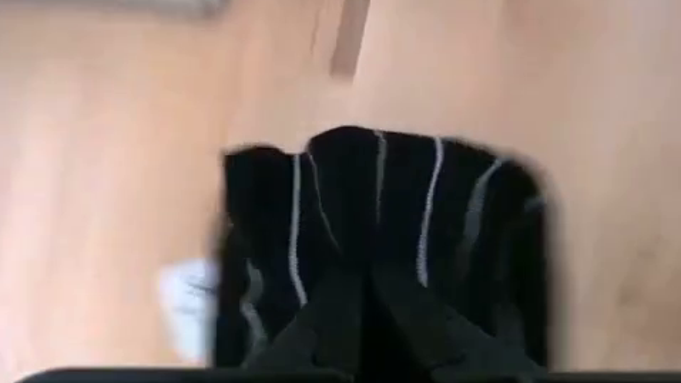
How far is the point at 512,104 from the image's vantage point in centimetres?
17.0

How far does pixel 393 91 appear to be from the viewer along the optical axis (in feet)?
0.578

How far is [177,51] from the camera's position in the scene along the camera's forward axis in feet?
0.620

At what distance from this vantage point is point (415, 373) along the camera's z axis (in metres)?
0.065

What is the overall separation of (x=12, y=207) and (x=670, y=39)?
26.6 cm

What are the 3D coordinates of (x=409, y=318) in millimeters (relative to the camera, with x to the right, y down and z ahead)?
(11, 20, 74)

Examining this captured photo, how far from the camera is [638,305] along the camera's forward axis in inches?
6.30

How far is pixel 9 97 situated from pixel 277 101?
4.86 inches

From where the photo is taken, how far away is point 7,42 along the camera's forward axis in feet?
0.659

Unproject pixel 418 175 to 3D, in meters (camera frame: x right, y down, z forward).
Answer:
(0.021, -0.004, 0.129)

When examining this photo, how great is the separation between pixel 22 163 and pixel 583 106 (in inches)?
8.95

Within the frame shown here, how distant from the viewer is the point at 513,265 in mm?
137

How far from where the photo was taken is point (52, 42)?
19.8cm

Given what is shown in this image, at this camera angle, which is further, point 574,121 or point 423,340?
point 574,121

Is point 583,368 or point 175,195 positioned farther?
point 175,195

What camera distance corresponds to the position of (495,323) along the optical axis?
0.129m

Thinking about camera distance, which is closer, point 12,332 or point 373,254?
point 373,254

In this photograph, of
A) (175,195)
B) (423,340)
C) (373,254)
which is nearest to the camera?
(423,340)

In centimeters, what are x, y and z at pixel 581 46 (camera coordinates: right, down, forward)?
(8.6, -5.2, 16.8)

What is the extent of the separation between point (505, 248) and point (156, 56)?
154 mm

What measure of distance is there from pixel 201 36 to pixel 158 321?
0.385 feet

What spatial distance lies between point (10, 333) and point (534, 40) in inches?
9.56

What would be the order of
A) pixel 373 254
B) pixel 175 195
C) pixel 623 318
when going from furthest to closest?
pixel 175 195
pixel 623 318
pixel 373 254
